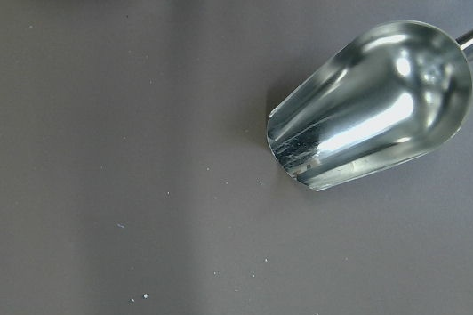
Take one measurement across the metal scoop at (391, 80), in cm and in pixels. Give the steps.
Real span ≈ 9.8 cm
Edges: (371, 28), (420, 156)
Span in the image = √((420 − 371)² + (156 − 28)²) = 137 px
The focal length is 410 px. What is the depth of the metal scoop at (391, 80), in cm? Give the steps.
Distance = focal length × real span ÷ span in the image = 410 × 9.8 ÷ 137 = 29.3 cm
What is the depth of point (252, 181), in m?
0.330
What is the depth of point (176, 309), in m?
0.334
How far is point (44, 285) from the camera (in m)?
0.334
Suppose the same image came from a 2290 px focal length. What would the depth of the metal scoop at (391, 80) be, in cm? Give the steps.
Distance = focal length × real span ÷ span in the image = 2290 × 9.8 ÷ 137 = 163.8 cm
